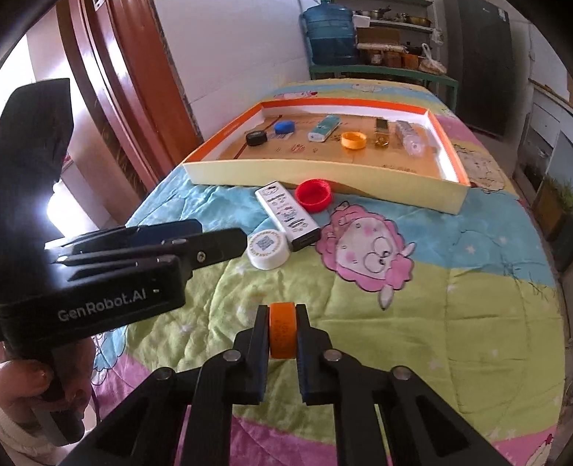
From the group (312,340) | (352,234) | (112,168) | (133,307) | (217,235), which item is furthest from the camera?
(112,168)

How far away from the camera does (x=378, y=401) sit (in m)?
0.058

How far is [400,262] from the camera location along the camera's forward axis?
14.5cm

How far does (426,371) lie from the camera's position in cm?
9.2

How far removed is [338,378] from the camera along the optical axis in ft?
0.210

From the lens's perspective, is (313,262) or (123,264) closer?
(123,264)

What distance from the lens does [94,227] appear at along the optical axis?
107.5 centimetres

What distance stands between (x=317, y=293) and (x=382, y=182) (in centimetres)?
10.8

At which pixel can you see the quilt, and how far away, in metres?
(450, 309), 0.113 metres

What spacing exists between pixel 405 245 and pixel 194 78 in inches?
18.00

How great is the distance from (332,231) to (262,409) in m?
0.135

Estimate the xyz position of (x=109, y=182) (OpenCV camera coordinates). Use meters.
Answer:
(-0.516, -0.161, 0.500)

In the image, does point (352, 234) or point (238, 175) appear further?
point (238, 175)

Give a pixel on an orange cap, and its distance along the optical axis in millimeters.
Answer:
(281, 333), 96 millimeters

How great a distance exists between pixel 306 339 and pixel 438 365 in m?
0.086

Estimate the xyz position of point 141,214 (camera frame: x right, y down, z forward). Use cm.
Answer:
(-18.9, -2.9, 25.3)

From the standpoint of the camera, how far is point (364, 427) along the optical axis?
40mm

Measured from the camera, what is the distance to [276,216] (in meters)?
0.183

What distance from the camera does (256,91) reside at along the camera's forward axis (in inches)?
21.84

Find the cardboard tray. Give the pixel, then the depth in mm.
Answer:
(322, 175), 194 mm
